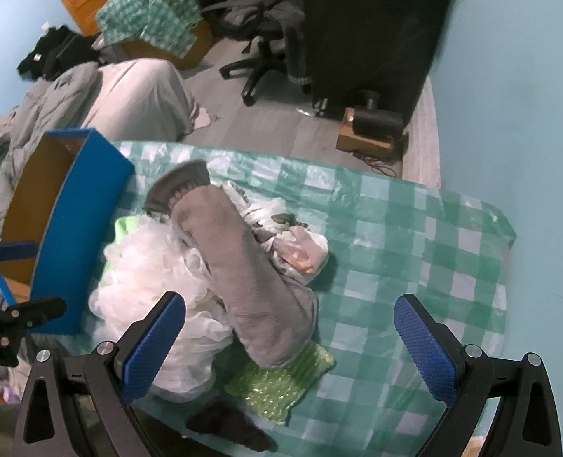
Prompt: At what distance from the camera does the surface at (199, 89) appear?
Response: Approximately 1.416 metres

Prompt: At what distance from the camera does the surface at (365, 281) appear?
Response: Approximately 0.266 metres

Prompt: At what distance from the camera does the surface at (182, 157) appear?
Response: Approximately 0.354 metres

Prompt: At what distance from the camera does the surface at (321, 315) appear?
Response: Approximately 0.262 metres

